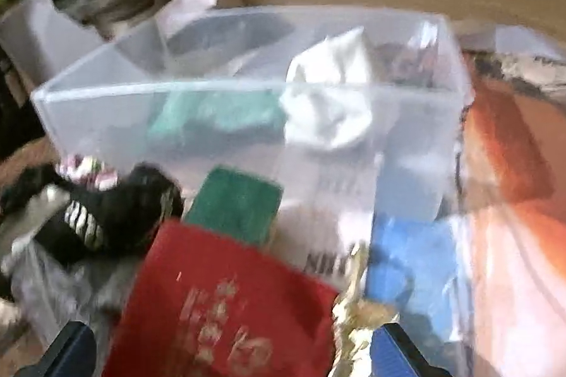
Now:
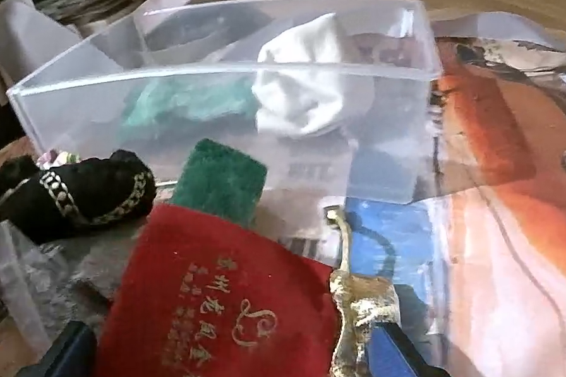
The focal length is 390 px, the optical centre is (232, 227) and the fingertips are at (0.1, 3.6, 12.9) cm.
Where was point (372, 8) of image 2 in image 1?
[396, 21]
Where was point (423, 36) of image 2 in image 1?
[451, 57]
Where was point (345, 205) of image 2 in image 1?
[372, 220]
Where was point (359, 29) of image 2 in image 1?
[382, 39]
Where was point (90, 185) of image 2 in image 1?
[115, 216]
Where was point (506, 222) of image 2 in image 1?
[525, 241]
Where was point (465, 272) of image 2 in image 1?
[487, 290]
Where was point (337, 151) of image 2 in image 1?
[364, 165]
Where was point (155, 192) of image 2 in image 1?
[182, 206]
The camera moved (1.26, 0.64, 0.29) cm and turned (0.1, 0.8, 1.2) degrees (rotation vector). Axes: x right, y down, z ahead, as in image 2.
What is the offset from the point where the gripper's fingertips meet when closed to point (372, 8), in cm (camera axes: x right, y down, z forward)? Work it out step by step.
Same point in image 1: (396, 21)
Lens distortion: too large to triangulate
Estimated depth ≈ 24.4 cm
Right of the camera ≈ 10.4 cm
Down from the camera ≈ -16.3 cm
Offset = (right, down, depth) - fingertips = (10.4, -16.3, 24.4) - (0.1, 3.6, 12.9) = (10.3, -19.9, 11.5) cm
Between the fingers? no
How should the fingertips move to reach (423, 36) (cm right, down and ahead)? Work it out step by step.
Same point in image 1: (451, 57)
Lens distortion: large, but it mostly cancels out here
With the camera's turn undone = (451, 57) rotated by (-0.1, -0.8, -1.2) degrees = (440, 55)
Parallax in y = 55 - 36 = 19 px
Pixels from centre = 55 - 227 = -172 px
Depth = (focal length × move down - pixels from centre × move ahead) / parallax = (390 × 0.64 - (-172) × 0.29) / 19 = (249.6 - (-49.88)) / 19 = 299.48 / 19 = 15.8 cm
Right of the camera ≈ 9.4 cm
Down from the camera ≈ -9.3 cm
Offset = (right, down, depth) - fingertips = (9.4, -9.3, 15.8) - (0.1, 3.6, 12.9) = (9.3, -12.9, 2.9) cm
Between the fingers? no
